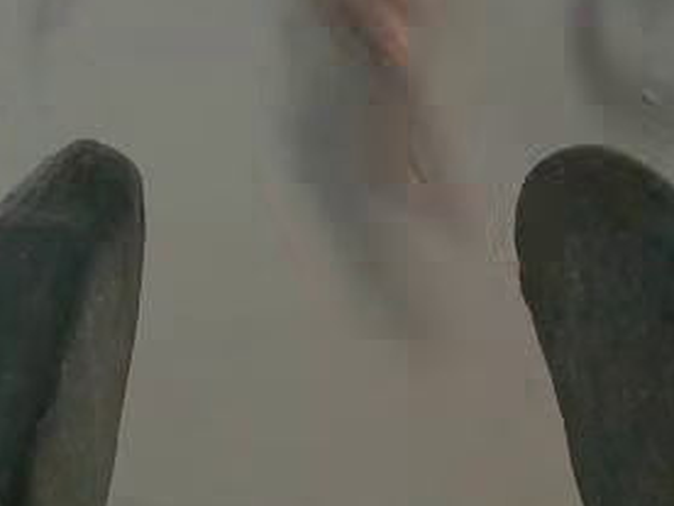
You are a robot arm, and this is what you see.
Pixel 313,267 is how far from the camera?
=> 19.1 cm.
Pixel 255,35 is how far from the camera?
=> 18.2 cm.
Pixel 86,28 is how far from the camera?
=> 20.0 cm.
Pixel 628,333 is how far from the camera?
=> 8.0 cm.
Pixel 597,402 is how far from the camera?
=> 8.8 cm.
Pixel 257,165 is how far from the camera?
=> 19.0 cm.
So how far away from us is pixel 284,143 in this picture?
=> 18.6 cm.
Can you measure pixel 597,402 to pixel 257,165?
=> 11.3 cm.
